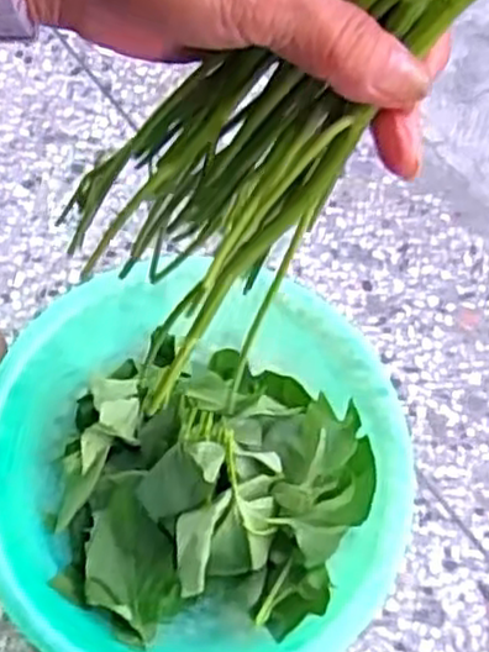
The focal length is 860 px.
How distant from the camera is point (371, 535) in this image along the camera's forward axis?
2.138ft

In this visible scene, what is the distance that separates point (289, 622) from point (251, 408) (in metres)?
0.144

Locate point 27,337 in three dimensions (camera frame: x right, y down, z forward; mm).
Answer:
(-160, 8, 633)

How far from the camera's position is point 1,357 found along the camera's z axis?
643mm

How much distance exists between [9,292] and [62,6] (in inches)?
17.94

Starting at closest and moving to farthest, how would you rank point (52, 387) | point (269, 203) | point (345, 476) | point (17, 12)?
point (17, 12)
point (269, 203)
point (345, 476)
point (52, 387)

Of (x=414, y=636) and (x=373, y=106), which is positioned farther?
(x=414, y=636)

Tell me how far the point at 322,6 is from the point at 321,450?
1.332 feet

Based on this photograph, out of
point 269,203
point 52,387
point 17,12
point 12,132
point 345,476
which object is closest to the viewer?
point 17,12

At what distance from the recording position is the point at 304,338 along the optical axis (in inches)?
27.84

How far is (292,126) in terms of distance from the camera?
0.299m

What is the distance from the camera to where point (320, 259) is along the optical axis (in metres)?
0.742

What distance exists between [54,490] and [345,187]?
0.355 meters

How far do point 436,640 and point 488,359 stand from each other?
218 millimetres

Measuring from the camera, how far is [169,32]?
27.0 cm

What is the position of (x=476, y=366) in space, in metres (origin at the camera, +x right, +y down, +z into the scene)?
(0.188, 0.031, 0.720)

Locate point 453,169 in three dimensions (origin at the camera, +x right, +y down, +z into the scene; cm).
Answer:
(19.0, -14.3, 78.3)

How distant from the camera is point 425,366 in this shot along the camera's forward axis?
71.8 cm

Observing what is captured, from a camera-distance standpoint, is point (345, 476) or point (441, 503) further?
point (441, 503)

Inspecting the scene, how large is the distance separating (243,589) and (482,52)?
1.790ft

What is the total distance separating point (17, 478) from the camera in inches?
25.78

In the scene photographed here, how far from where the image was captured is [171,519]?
0.604 metres

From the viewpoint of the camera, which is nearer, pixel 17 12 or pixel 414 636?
pixel 17 12
